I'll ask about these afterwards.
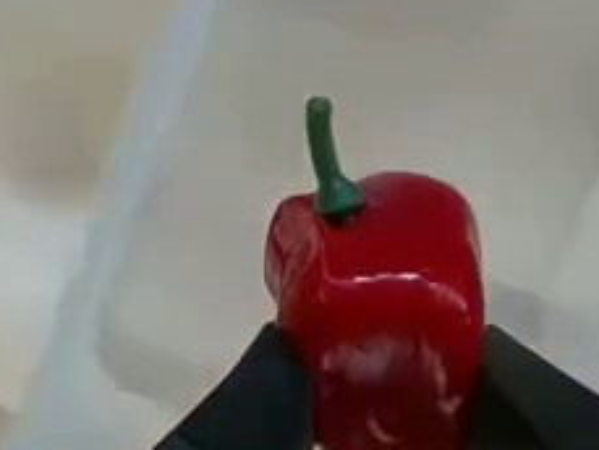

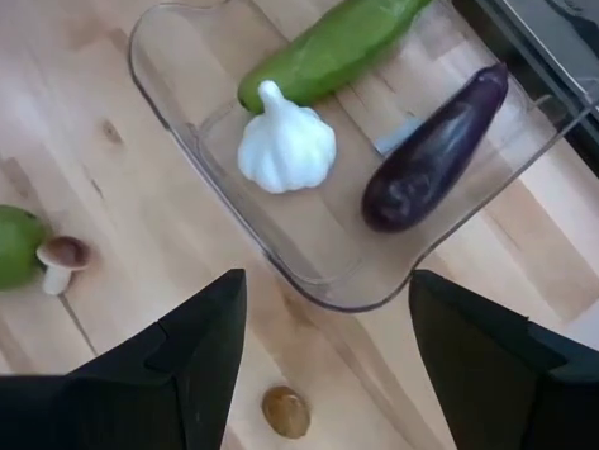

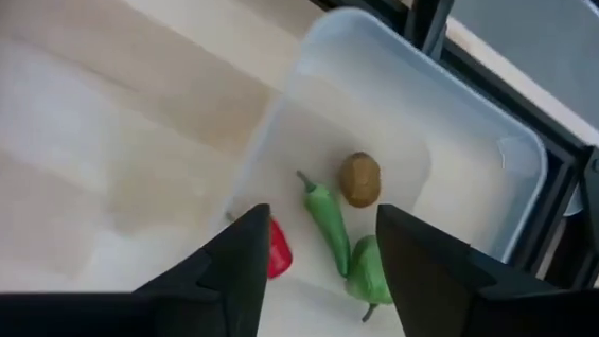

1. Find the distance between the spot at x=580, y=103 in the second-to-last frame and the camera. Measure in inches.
11.7 inches.
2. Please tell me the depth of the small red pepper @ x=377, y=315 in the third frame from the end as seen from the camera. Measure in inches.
3.5 inches.
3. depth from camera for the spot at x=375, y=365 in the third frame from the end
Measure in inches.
3.5 inches.
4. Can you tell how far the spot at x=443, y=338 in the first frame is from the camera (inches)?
3.5 inches.
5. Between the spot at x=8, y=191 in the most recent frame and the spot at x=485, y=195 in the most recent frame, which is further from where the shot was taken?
The spot at x=485, y=195 in the most recent frame.
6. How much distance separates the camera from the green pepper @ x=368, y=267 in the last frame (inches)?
7.3 inches.
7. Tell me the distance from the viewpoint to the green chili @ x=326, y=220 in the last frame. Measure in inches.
7.3 inches.
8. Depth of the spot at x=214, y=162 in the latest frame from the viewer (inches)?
7.1 inches.
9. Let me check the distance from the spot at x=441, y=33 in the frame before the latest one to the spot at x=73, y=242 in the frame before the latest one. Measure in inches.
11.9 inches.
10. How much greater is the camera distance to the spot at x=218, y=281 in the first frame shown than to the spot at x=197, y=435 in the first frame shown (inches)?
5.6 inches.
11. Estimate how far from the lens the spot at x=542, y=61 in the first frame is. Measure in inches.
8.4 inches.
